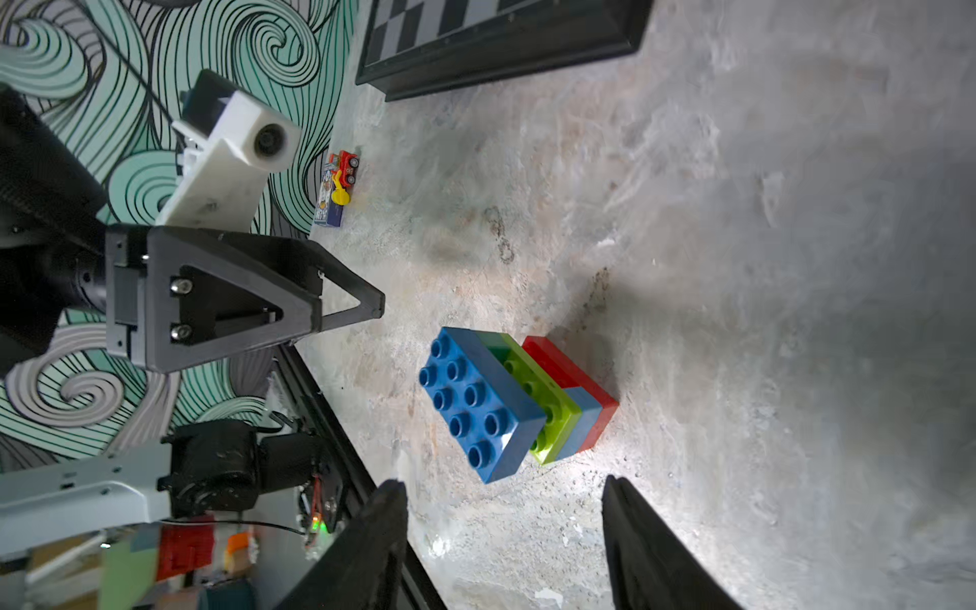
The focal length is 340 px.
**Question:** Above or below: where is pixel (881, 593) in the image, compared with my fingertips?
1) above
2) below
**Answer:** 2

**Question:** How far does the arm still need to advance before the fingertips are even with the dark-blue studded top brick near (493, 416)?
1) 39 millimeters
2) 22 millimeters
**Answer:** 1

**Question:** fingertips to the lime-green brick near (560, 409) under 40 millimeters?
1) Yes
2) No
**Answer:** 2

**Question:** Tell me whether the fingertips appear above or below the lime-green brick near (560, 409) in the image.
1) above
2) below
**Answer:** 2

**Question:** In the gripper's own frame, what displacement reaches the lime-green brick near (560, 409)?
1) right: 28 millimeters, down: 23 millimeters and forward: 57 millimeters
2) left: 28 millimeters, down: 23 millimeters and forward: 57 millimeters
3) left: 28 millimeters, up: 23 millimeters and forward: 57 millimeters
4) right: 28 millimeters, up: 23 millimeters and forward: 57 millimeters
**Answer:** 1

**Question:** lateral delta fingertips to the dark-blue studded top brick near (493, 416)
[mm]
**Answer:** Left: 2 millimeters.

